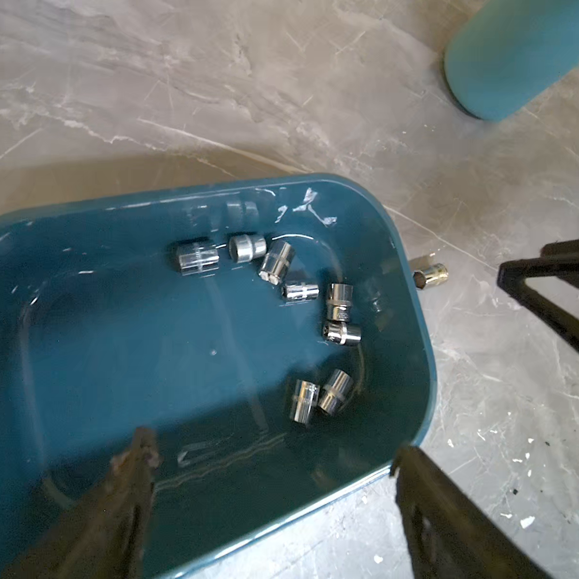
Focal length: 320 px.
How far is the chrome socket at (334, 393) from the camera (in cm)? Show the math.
Physical span ≈ 3.1 cm
Opposite edges: (324, 411), (347, 374)
Apparent span = √((347 - 324)² + (411 - 374)²) = 44 px
Distance = focal length · physical span / apparent span = 320 · 3.1 / 44 = 22.5 cm
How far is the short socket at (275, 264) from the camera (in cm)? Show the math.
Physical span ≈ 3.2 cm
Opposite edges: (266, 281), (287, 242)
Apparent span = √((287 - 266)² + (281 - 242)²) = 44 px
Distance = focal length · physical span / apparent span = 320 · 3.2 / 44 = 23.3 cm
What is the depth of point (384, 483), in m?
0.254
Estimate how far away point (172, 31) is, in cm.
27.8
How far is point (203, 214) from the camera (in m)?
0.202
